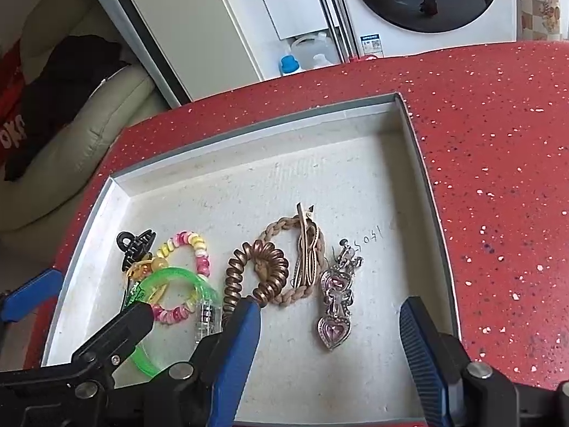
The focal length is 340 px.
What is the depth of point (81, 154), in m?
0.692
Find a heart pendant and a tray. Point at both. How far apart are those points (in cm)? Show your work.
Heart pendant: at (332, 328), depth ≈ 17.1 cm
Tray: at (351, 161), depth ≈ 24.5 cm
Offset in the image plane ≈ 10.2 cm
Depth offset = 24.5 − 17.1 = 7.4 cm
Straight-line distance = √(offset in the image plane² + depth offset²) = √(10.2² + 7.4²) = 12.6 cm
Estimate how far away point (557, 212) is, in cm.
17.7
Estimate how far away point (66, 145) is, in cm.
70.3
